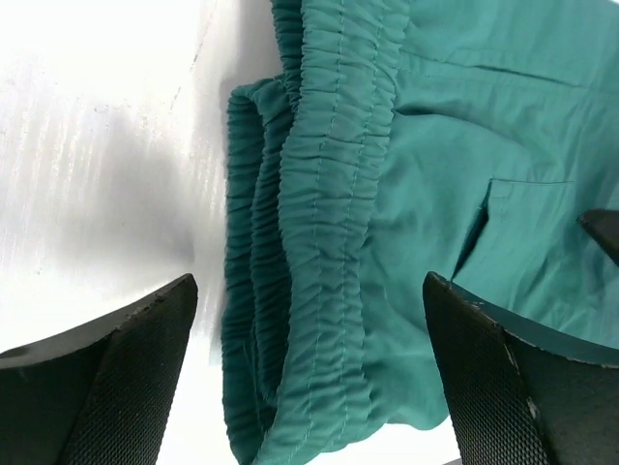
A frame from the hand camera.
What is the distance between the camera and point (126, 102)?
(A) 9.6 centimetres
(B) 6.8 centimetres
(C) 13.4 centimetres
(C) 13.4 centimetres
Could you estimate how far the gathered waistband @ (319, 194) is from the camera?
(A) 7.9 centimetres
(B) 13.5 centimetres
(B) 13.5 centimetres
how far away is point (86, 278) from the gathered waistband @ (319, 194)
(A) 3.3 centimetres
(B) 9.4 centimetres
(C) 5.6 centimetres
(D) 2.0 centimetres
(B) 9.4 centimetres
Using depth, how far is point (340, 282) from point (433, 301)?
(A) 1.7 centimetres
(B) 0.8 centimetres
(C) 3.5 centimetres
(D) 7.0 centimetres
(C) 3.5 centimetres
